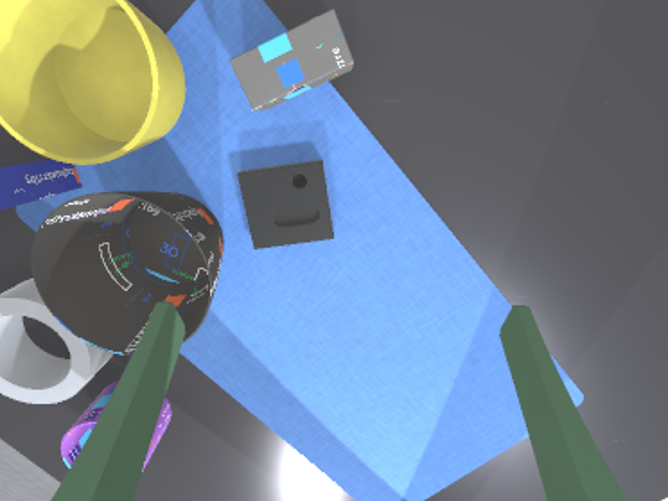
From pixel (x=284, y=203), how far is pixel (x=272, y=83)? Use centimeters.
9.7 centimeters

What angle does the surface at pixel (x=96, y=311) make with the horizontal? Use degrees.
80 deg

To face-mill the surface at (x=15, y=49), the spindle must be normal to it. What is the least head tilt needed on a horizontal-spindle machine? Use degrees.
6 deg

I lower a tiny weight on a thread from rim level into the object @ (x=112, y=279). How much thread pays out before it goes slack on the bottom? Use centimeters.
9.3 centimeters

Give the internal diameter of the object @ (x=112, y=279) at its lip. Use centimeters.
11.8 centimeters

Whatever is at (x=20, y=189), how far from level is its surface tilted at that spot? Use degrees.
90 deg

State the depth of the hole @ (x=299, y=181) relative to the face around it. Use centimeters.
0.8 centimeters

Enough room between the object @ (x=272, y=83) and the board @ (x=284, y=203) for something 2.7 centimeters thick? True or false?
true

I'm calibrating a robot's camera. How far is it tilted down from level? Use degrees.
71 deg

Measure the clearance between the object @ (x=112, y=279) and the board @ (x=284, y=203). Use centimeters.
2.5 centimeters

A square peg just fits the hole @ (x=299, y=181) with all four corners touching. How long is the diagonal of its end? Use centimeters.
1.3 centimeters

